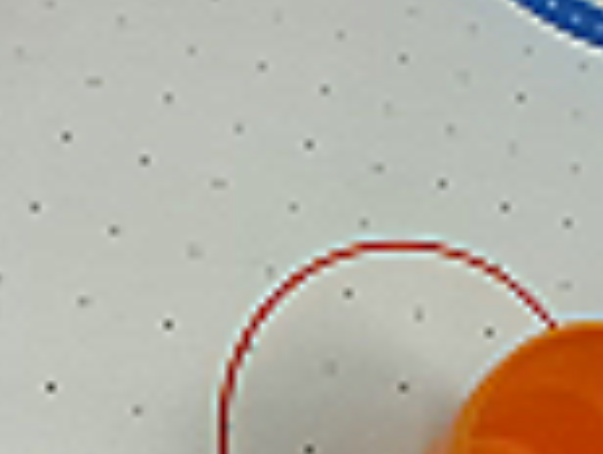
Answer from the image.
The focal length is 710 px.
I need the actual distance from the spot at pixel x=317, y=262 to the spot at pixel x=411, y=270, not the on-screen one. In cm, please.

It's about 3.3 cm.

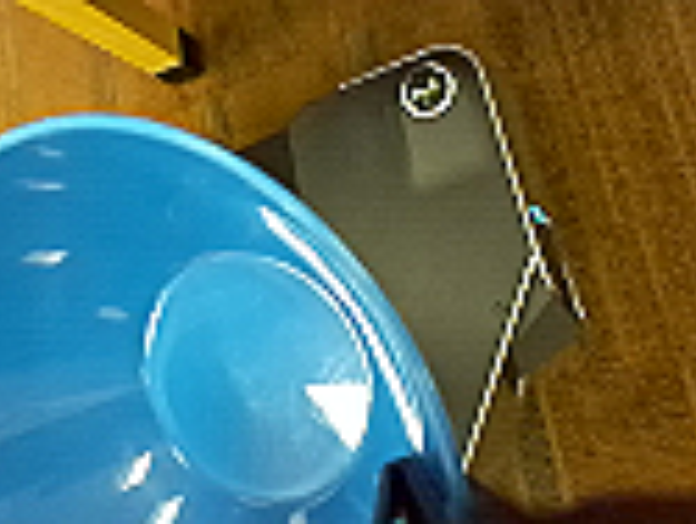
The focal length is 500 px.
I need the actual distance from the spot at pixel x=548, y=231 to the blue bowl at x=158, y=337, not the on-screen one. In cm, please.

It's about 40.2 cm.

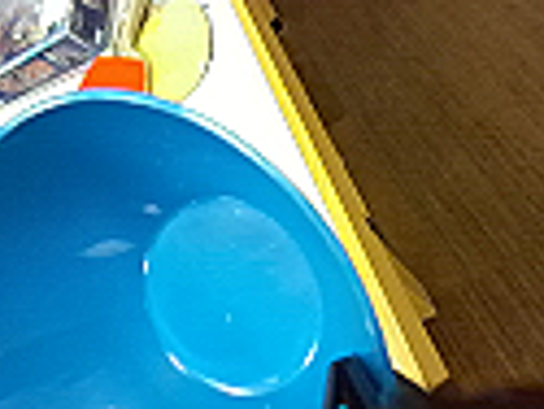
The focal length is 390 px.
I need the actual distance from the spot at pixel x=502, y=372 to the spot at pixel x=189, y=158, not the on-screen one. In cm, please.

It's about 97.7 cm.

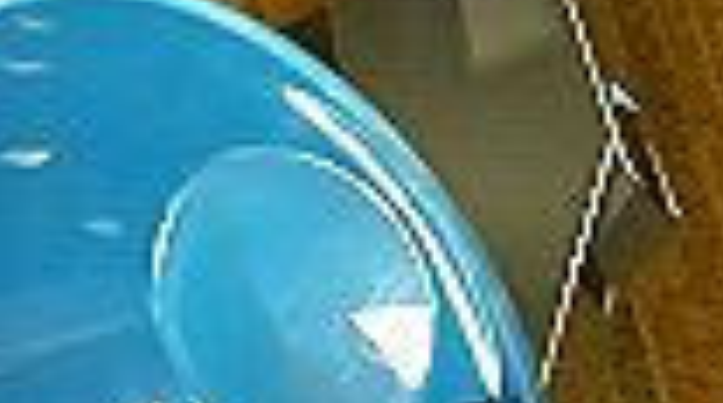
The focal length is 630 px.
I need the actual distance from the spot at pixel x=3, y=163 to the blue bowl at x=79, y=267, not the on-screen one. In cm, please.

It's about 3.7 cm.

